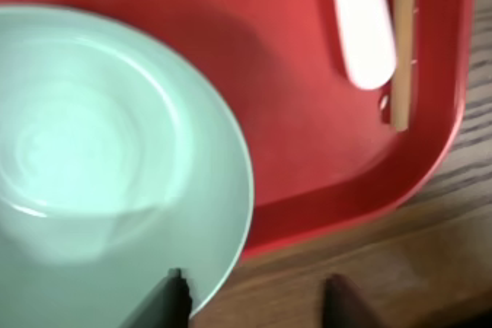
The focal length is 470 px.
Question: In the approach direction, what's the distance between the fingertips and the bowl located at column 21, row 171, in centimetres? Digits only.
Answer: 7.7

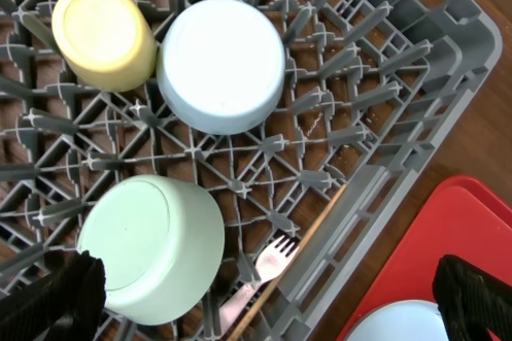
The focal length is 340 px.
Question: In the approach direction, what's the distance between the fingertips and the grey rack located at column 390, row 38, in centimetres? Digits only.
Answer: 33.6

